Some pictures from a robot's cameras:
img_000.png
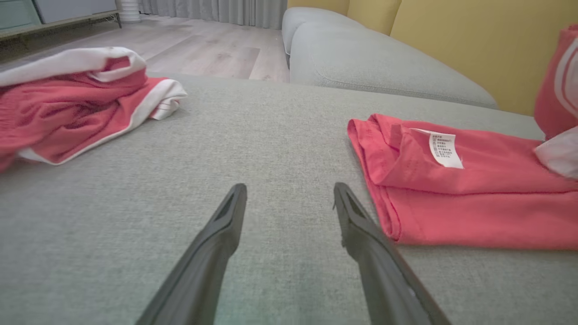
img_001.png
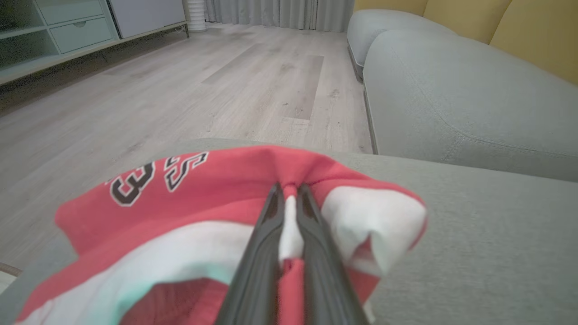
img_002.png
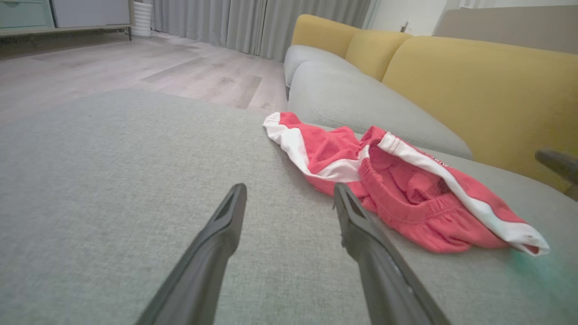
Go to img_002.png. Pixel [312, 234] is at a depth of 187 millimeters.
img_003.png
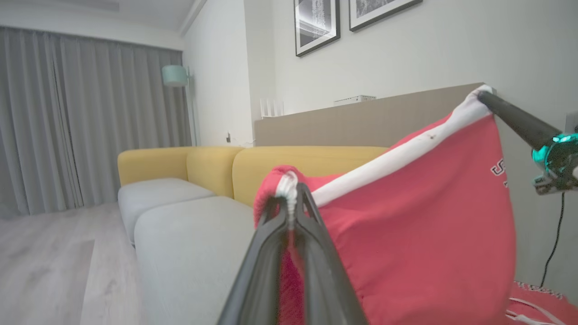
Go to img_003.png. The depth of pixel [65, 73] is 2458 millimeters.
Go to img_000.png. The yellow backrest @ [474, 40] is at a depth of 754 millimeters.
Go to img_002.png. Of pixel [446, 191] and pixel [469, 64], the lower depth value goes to pixel [446, 191].
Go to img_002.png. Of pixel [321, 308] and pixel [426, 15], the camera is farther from pixel [426, 15].
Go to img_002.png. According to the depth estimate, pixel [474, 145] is 748 millimeters from the camera.
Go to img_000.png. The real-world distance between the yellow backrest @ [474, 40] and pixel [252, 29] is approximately 2799 millimeters.
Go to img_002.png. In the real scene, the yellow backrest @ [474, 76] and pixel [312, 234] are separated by 1003 millimeters, point to point.
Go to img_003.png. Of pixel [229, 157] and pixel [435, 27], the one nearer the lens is pixel [435, 27].
